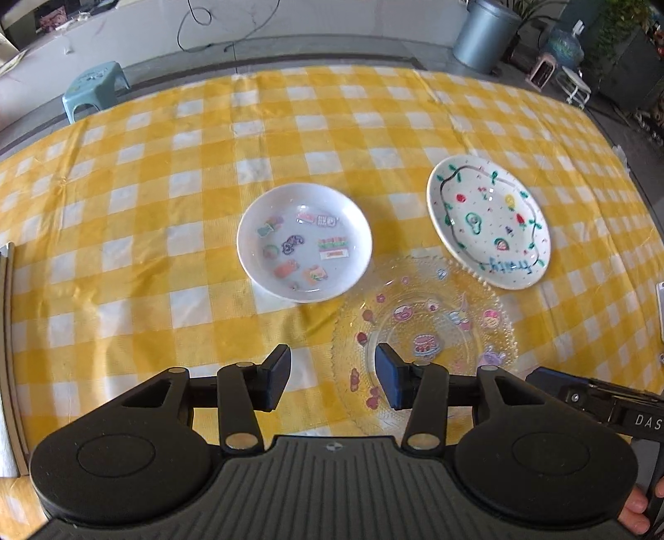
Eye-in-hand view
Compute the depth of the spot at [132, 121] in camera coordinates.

Around 255 millimetres

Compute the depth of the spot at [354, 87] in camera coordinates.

Around 314 millimetres

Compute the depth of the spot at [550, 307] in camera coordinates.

Around 244 millimetres

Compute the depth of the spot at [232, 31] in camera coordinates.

Around 914 millimetres

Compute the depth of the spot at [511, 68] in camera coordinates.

Around 1288 millimetres

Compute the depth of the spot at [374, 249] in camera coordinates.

Around 234 millimetres

